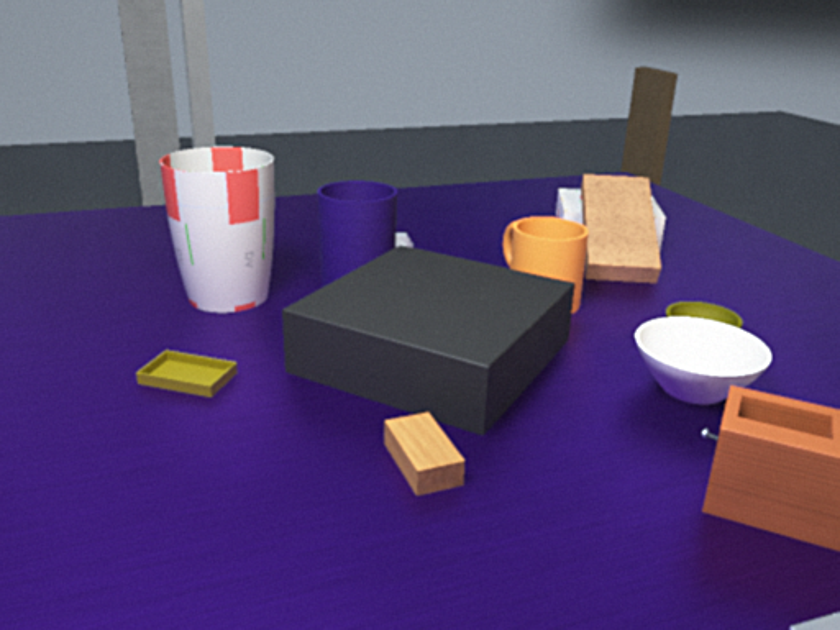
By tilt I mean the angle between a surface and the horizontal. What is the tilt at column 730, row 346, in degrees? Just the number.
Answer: 60
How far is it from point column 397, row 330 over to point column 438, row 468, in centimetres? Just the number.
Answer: 12
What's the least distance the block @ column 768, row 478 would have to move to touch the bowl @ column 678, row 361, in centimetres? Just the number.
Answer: 5
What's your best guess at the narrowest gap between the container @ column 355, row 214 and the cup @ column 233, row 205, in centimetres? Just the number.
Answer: 4
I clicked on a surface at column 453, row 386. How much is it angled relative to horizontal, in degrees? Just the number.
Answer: 90
